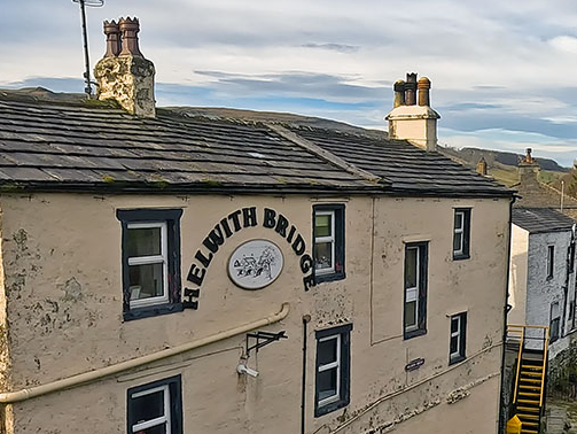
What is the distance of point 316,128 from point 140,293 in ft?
27.9

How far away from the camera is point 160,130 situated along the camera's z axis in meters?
11.9

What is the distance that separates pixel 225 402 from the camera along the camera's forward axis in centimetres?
1059

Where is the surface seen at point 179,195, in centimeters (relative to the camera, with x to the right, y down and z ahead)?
(-140, -26, 984)

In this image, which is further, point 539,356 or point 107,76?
point 539,356

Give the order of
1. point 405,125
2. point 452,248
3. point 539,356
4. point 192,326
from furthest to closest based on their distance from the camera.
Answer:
1. point 539,356
2. point 405,125
3. point 452,248
4. point 192,326

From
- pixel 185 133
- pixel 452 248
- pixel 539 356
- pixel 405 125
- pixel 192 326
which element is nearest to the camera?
pixel 192 326

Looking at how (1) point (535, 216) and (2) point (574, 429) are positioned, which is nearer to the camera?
(2) point (574, 429)

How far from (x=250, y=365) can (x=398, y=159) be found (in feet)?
23.6

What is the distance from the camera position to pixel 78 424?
8.54m

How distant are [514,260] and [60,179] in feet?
68.1

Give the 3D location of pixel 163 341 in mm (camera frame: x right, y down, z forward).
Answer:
(-1593, 1584, 9587)

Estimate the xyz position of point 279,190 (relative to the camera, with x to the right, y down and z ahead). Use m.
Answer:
(-0.14, -0.38, 11.35)

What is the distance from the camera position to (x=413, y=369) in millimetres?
14931

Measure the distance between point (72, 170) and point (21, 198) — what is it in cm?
90

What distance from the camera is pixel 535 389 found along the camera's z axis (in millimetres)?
22638

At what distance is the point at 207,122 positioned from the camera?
13666 mm

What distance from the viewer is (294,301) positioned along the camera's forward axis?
38.9 ft

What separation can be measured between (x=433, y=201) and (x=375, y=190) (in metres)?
2.31

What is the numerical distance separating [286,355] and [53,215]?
4.79 meters

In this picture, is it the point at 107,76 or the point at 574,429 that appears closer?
the point at 107,76

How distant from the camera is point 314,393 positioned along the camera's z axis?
12350mm

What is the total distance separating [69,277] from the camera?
8.42 metres
